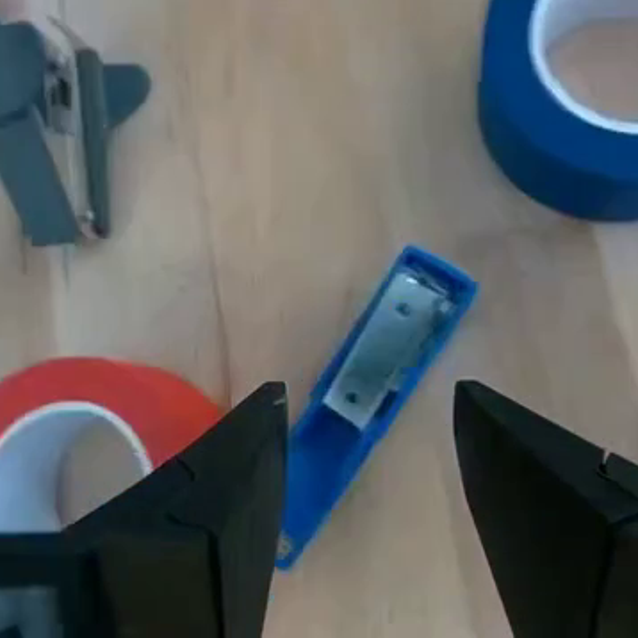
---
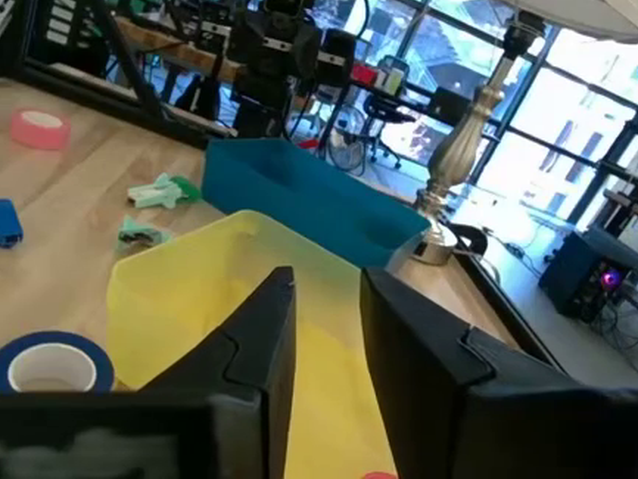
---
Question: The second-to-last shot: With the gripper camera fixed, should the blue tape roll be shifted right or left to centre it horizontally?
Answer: left

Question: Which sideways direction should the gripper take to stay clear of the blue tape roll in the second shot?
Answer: right

